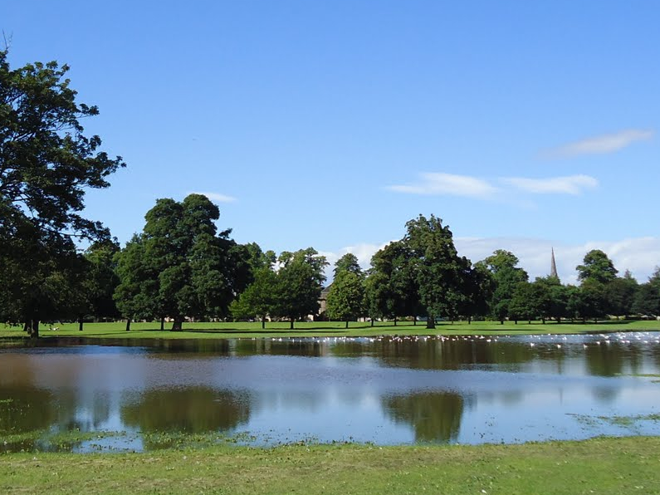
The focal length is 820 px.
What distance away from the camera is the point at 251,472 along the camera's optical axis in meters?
12.4

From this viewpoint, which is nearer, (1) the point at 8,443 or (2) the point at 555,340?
(1) the point at 8,443

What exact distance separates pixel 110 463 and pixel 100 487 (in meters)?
1.83

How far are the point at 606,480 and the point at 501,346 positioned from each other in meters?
42.9

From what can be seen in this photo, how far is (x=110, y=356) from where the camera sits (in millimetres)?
41551

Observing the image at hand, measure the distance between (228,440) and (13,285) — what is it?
38122mm

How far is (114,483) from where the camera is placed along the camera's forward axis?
1139 centimetres

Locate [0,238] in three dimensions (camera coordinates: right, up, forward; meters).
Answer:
(-18.37, 0.48, 44.27)

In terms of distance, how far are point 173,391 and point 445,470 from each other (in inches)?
528

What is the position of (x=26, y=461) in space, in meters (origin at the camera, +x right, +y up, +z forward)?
(-4.95, -3.50, 13.04)

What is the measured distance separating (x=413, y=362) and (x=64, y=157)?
870 inches

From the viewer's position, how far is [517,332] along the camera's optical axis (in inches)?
3211

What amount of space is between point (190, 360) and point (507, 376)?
15.4 metres

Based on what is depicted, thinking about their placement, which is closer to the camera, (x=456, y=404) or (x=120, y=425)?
(x=120, y=425)

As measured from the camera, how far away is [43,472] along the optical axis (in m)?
12.1

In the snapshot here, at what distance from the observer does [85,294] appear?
60853 mm

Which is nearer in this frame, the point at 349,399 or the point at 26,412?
the point at 26,412

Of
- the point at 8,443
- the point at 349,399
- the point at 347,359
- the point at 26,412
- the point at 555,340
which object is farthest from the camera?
the point at 555,340

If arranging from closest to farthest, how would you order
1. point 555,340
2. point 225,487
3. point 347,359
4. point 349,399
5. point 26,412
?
1. point 225,487
2. point 26,412
3. point 349,399
4. point 347,359
5. point 555,340

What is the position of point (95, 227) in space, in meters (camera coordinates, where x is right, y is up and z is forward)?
(-14.16, 1.17, 48.41)

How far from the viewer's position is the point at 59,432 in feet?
54.2

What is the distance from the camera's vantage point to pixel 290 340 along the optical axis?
216ft

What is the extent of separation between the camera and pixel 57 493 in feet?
35.0
